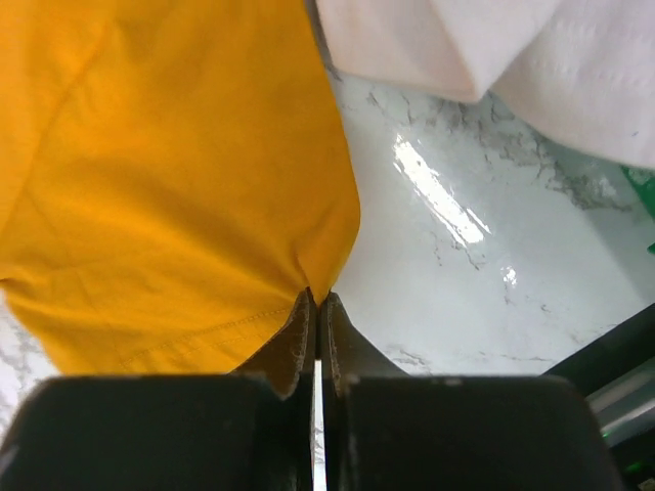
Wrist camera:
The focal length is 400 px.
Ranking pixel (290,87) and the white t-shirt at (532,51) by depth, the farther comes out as pixel (290,87).
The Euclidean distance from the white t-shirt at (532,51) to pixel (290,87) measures 8.9 centimeters.
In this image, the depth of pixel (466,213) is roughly 15.7 centimeters.
